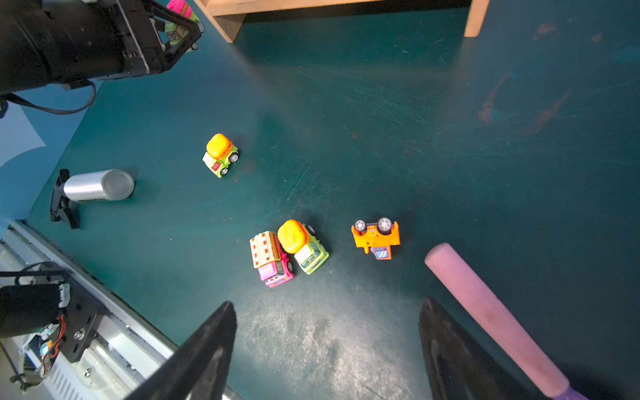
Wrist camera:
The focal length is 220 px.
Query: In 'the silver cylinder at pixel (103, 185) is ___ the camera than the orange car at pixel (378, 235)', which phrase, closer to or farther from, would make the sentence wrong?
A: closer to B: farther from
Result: A
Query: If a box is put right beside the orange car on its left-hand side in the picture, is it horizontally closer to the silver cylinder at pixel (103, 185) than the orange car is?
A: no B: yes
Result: B
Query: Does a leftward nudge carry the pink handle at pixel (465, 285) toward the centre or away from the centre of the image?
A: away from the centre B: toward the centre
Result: B
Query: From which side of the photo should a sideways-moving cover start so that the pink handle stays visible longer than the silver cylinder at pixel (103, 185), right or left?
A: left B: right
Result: A
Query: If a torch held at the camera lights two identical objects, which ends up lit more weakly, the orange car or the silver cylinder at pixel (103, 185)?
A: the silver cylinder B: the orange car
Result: A
